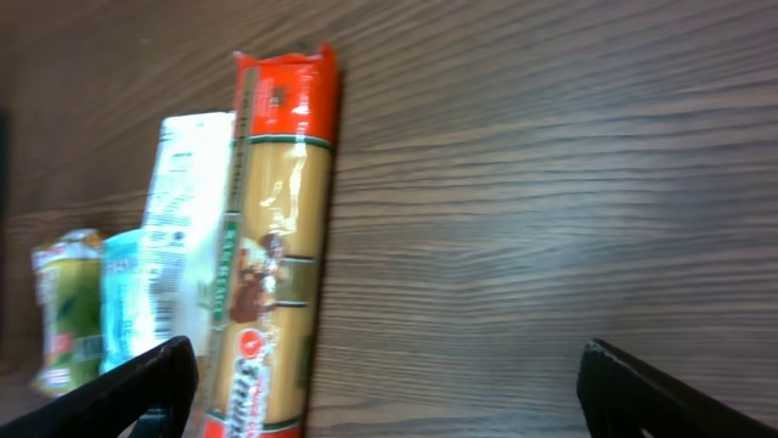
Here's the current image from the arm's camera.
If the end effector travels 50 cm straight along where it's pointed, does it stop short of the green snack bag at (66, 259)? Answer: No.
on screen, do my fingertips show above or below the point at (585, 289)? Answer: In the camera image, the fingertips are below the point at (585, 289).
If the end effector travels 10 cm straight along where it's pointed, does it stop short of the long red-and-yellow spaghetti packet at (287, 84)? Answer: Yes.
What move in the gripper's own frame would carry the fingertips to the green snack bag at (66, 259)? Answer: Measured from the fingertips in the gripper frame, the green snack bag at (66, 259) lies 10.8 in to the left, 3.9 in down and 8.4 in forward.
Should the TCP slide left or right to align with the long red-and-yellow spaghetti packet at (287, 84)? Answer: Left.
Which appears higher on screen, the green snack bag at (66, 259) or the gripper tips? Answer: In the frame, the green snack bag at (66, 259) appears higher than the gripper tips.
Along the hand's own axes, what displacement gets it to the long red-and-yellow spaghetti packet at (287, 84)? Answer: The gripper should go 2.6 in to the left, 1.7 in up and 7.9 in forward.
